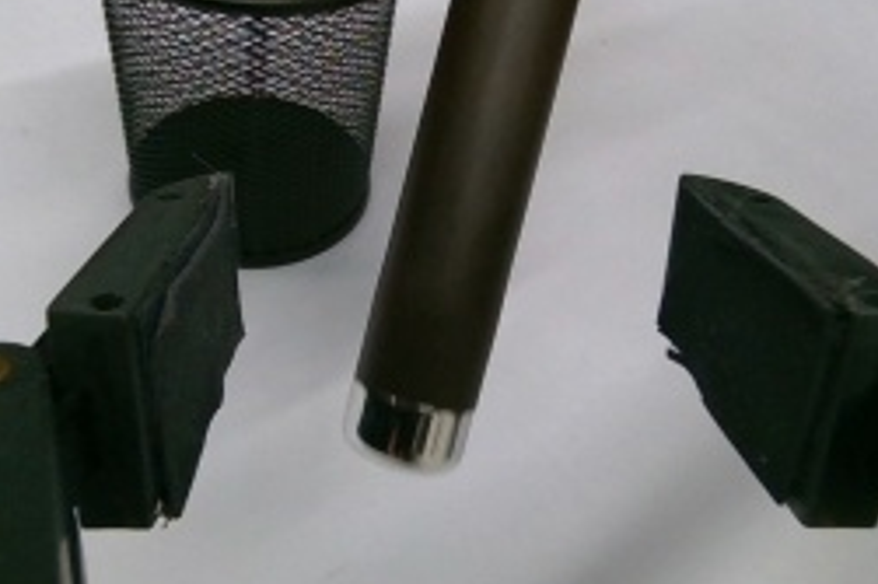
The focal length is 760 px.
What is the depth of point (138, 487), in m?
0.074
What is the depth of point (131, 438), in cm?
7.2
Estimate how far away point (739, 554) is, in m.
0.202
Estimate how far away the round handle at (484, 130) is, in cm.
10.9
